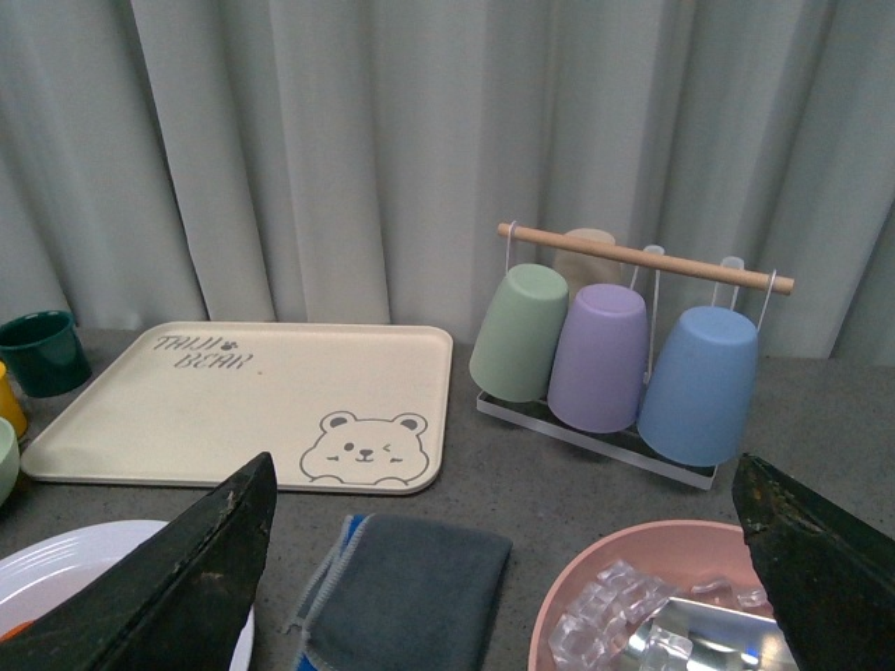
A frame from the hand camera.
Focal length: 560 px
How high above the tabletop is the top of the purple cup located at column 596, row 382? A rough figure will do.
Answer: 162 mm
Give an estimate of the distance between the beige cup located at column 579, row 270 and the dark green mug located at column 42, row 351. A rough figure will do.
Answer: 561 mm
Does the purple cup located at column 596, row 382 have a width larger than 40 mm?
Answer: Yes
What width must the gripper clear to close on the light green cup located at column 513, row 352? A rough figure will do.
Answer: 66 mm
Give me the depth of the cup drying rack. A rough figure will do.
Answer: 498 mm
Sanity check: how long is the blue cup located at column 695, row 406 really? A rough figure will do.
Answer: 122 mm
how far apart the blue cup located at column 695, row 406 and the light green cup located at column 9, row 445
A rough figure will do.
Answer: 554 mm
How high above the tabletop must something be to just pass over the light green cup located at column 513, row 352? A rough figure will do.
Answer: 162 mm
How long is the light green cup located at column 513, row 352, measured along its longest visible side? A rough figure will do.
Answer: 123 mm
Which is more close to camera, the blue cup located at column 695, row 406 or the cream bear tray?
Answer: The blue cup
